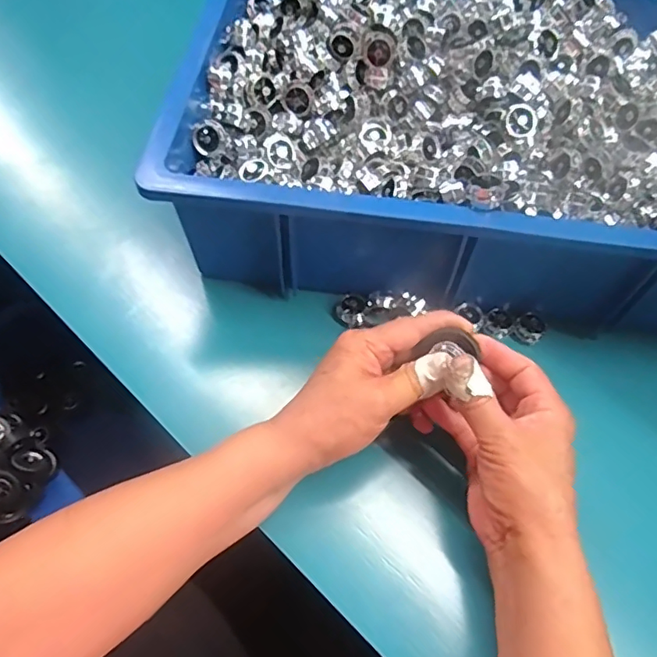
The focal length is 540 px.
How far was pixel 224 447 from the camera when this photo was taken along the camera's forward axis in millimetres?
329

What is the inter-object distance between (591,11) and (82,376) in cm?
66.1

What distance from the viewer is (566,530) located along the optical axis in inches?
10.96

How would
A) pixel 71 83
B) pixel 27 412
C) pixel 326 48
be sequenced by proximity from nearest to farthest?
pixel 326 48 < pixel 27 412 < pixel 71 83

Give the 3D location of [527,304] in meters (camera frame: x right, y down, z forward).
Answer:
(0.165, -0.017, 0.451)

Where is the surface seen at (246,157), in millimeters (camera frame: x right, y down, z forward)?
(-61, -126, 429)

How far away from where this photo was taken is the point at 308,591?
53.1 cm

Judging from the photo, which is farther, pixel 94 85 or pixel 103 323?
pixel 94 85

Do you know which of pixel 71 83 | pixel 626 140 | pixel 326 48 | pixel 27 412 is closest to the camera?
pixel 626 140

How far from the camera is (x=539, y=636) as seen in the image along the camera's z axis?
0.861 ft

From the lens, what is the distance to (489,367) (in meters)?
0.35

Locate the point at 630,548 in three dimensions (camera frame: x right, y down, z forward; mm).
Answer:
(213, 156, 364)

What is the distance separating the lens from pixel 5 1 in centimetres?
96.3

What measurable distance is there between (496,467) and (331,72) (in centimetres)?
35.3

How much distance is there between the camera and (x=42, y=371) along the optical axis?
0.67 meters

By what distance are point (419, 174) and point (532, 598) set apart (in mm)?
277

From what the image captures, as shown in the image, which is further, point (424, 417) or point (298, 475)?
point (424, 417)

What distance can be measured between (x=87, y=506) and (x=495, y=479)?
236 millimetres

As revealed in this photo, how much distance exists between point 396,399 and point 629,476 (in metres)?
0.21

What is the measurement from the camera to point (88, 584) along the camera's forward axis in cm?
28.4

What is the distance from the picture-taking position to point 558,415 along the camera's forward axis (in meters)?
0.32

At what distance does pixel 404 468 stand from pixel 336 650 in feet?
0.84

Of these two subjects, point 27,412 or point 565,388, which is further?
point 27,412
